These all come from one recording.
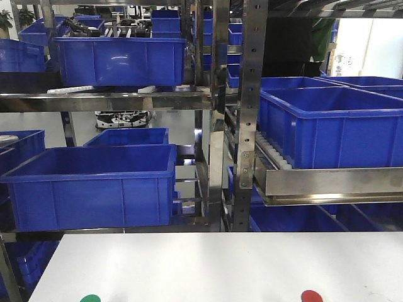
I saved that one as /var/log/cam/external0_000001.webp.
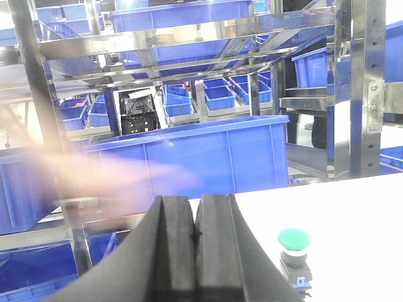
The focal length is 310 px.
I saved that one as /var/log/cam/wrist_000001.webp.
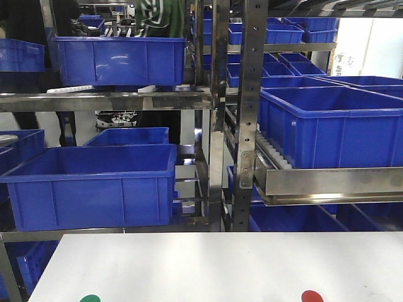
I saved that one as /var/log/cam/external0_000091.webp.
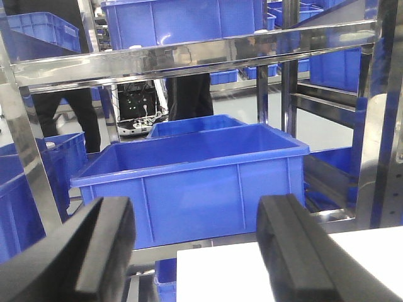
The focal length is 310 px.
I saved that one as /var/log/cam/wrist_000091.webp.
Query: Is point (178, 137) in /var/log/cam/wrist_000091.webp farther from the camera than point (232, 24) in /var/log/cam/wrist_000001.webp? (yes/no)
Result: Yes
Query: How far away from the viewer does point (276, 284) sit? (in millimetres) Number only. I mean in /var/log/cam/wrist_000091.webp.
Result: 91
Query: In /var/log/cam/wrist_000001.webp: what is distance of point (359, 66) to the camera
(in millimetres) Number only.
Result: 702
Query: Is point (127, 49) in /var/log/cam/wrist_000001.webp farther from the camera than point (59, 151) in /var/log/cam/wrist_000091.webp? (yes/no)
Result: No
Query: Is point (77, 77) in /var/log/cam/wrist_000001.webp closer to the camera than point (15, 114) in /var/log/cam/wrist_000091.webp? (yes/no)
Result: No
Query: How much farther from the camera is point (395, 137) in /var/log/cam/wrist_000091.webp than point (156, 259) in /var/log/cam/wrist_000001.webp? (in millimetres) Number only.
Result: 573
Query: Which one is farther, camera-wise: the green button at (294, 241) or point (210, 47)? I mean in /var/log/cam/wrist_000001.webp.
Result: point (210, 47)
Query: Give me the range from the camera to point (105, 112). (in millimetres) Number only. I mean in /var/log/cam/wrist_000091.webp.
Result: 1269
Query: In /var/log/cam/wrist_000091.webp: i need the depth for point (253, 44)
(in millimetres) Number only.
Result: 535
